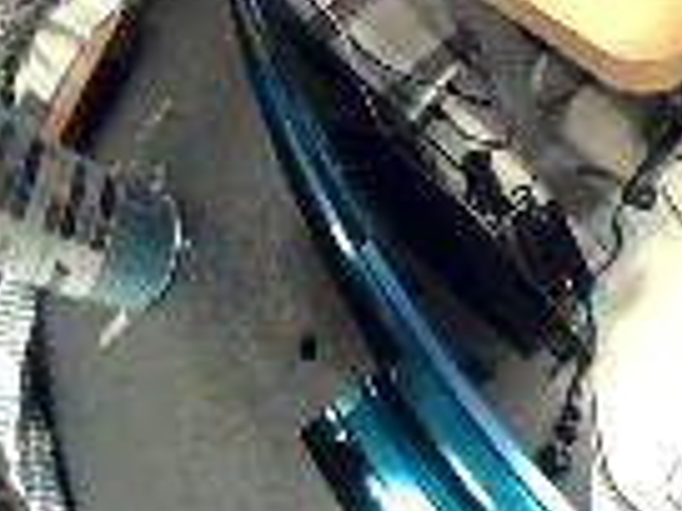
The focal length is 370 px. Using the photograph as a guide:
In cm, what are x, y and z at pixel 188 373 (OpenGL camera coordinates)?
(-8.2, -6.1, -20.2)

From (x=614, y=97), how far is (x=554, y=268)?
0.542m

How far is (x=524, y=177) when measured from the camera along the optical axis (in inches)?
36.10

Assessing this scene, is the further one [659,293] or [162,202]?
[659,293]

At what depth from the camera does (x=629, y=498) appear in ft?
2.047

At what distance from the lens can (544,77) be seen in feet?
3.018

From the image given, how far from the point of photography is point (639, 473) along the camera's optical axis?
24.56 inches

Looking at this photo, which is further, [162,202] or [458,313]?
[162,202]

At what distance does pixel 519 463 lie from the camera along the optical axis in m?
0.111

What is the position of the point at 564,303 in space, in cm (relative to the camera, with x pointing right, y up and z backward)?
(46.9, -12.0, -72.8)

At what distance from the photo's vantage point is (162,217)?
24.6cm

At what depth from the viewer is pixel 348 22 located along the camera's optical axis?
0.879m

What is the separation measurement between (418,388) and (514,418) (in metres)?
0.038

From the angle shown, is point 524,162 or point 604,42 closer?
point 604,42

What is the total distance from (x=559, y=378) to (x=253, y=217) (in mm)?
647

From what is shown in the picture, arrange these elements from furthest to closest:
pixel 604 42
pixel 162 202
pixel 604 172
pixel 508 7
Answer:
pixel 604 172 > pixel 162 202 > pixel 508 7 > pixel 604 42

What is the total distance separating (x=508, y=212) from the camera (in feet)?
2.814

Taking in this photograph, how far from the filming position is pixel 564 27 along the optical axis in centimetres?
13.4

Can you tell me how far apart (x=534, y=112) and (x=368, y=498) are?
0.755 m

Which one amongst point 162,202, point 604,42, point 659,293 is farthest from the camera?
point 659,293

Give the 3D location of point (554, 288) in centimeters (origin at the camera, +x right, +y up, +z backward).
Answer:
(46.2, -8.8, -75.9)

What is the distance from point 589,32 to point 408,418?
183mm
